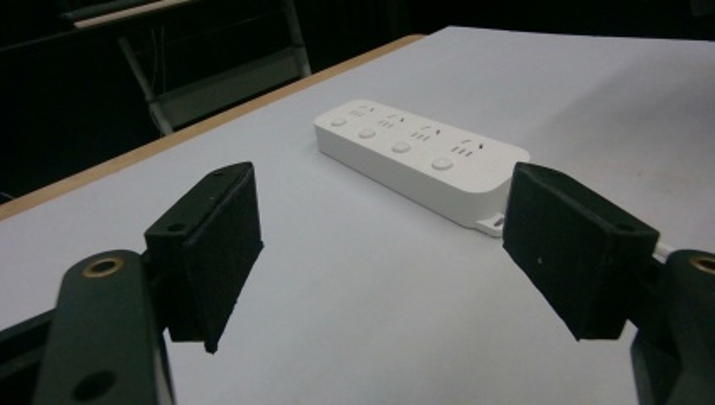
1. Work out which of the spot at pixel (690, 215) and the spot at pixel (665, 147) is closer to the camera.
The closer one is the spot at pixel (690, 215).
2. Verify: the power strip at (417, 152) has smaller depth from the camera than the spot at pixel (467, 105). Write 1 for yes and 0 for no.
1
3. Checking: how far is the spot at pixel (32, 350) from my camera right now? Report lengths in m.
Maybe 0.064 metres.
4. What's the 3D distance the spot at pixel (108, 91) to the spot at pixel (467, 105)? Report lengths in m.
They're about 1.618 metres apart.
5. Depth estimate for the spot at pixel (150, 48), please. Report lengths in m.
Approximately 1.506 metres.
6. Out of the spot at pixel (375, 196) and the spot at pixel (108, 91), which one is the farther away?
The spot at pixel (108, 91), by depth.
